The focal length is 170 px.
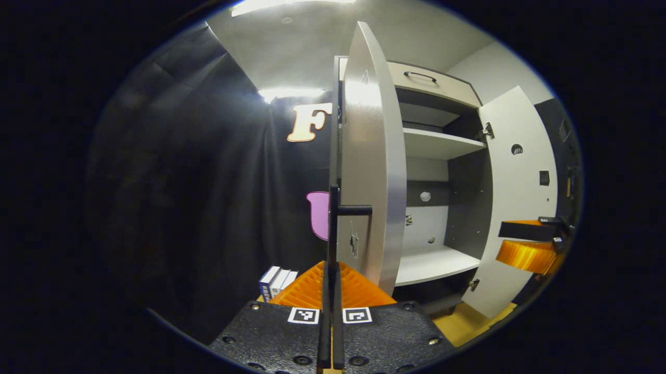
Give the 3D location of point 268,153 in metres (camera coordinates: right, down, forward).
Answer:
(-0.395, -0.247, 0.946)

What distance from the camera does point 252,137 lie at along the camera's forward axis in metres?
0.825

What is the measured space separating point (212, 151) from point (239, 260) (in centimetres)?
59.0

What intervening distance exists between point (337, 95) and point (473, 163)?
54.6 cm

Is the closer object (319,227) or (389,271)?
(389,271)

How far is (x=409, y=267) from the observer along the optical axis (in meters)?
0.465

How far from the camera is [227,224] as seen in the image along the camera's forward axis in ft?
2.090

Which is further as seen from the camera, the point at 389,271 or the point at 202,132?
the point at 202,132

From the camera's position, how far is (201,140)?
466mm

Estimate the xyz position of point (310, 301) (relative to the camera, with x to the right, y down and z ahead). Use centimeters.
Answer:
(-1.3, 7.4, 7.5)

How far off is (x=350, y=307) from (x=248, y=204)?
85.1cm

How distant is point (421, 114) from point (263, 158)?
2.850 feet

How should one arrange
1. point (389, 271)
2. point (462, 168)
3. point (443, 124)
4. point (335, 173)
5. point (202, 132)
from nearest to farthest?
point (389, 271)
point (335, 173)
point (202, 132)
point (462, 168)
point (443, 124)

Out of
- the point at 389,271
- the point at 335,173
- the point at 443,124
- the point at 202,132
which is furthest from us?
the point at 443,124

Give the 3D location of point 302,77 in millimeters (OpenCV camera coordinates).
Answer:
(-314, -1326, 1347)

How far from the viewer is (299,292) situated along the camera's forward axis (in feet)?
0.280

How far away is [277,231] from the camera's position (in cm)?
91.4

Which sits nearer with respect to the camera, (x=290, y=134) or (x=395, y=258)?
(x=395, y=258)

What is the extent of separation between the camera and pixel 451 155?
539 millimetres

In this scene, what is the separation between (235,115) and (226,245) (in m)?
0.705

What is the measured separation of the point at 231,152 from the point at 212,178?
7.23 inches

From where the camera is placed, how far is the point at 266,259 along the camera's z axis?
2.848 ft

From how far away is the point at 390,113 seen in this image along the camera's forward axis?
0.354ft
